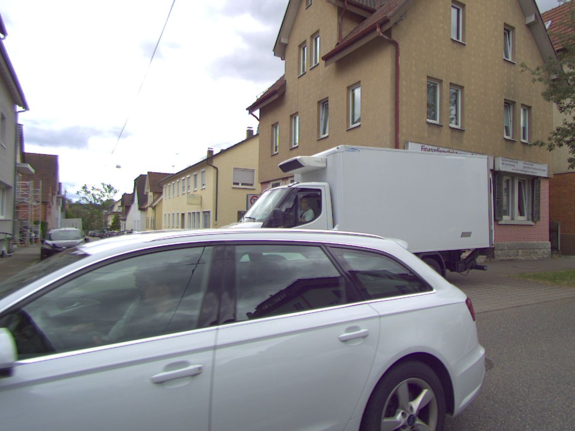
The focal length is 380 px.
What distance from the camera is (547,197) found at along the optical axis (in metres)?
18.9

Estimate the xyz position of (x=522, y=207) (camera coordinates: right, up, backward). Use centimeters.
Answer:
(992, 33, -1552)

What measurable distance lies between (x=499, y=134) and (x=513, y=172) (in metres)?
1.75

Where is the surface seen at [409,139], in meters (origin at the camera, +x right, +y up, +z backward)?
(3.92, 2.35, -11.90)

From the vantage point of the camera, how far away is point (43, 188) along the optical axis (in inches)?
1930

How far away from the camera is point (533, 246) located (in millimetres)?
15616

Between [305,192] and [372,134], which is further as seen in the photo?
[372,134]

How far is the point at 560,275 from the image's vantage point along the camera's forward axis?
10.0m

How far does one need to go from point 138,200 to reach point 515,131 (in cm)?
5749

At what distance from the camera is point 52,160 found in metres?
65.3

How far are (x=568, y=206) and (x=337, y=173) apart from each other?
16757 mm

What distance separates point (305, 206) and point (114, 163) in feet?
88.7

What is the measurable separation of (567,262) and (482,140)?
17.6 feet

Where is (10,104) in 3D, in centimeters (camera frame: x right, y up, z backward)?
(-1538, 591, -2143)

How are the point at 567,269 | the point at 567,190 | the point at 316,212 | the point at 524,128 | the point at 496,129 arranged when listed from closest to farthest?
the point at 316,212 < the point at 567,269 < the point at 496,129 < the point at 524,128 < the point at 567,190

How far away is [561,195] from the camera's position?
60.0 feet

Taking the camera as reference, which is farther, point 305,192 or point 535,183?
point 535,183

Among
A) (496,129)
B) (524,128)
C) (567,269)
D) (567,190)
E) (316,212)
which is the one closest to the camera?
(316,212)

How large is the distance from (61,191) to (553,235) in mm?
69160

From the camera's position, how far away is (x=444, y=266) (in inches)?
114

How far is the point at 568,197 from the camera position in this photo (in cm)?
1805

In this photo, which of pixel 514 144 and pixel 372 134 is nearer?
pixel 372 134

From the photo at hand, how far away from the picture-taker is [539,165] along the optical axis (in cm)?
1531
